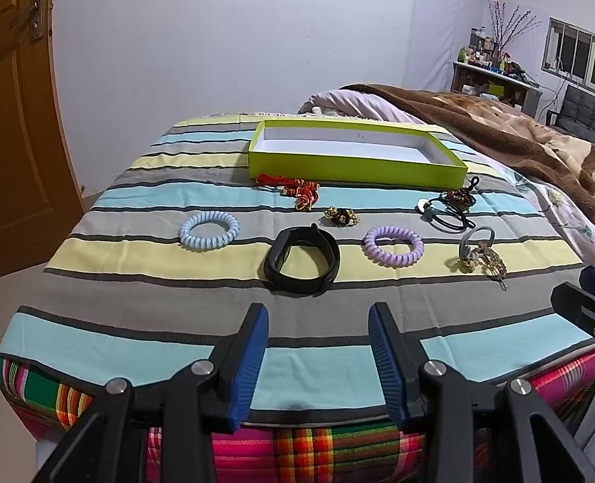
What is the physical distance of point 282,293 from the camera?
0.687ft

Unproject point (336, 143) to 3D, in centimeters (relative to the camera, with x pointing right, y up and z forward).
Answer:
(6.0, 15.5, 44.9)

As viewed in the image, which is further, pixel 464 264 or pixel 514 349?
pixel 464 264

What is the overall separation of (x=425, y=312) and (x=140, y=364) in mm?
194

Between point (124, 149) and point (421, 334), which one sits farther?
point (124, 149)

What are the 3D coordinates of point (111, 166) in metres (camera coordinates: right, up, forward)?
(-0.874, 0.338, 1.162)

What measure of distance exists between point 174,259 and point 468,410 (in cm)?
23.0

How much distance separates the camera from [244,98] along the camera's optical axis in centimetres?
133.4

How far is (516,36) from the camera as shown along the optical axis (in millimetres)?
1606

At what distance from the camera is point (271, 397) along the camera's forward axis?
14.7cm

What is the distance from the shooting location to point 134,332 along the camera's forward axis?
6.79 inches

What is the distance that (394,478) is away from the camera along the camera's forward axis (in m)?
0.122

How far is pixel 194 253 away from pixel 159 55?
1220 mm

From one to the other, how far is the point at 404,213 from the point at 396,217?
0.045 feet

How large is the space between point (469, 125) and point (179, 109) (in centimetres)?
118.1

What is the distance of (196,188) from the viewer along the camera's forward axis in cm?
32.5

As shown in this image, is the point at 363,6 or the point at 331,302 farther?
the point at 363,6

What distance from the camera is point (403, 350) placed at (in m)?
0.085

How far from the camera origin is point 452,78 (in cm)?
203.2

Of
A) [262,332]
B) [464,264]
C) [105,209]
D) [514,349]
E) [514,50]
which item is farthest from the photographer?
[514,50]

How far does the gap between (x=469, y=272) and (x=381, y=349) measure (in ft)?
0.585

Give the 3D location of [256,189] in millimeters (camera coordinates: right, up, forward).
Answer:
(-46, 58, 329)

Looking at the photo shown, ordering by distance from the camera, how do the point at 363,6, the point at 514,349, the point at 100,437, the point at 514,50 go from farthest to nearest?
the point at 514,50 → the point at 363,6 → the point at 514,349 → the point at 100,437
